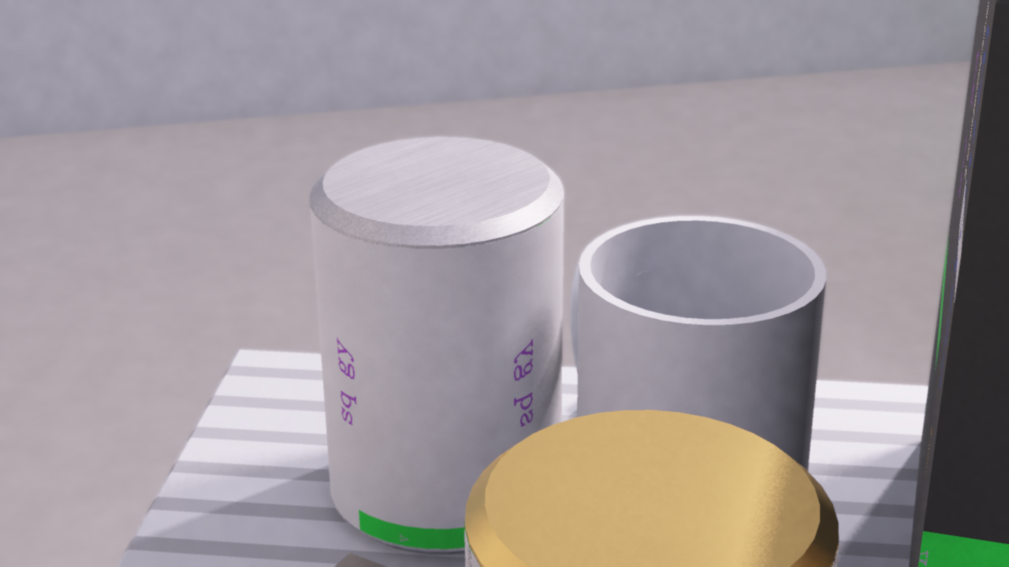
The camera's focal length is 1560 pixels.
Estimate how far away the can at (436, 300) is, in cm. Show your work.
Physical size ≈ 12.6 cm
Edge pixels: (436, 137), (436, 554)
Apparent size = 554 - 137 = 417 px
Depth = focal length × physical size / apparent size = 1560 × 12.6 / 417 = 47.1 cm
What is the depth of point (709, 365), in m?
0.40
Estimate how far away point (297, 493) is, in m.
0.50
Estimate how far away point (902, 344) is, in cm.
246.3
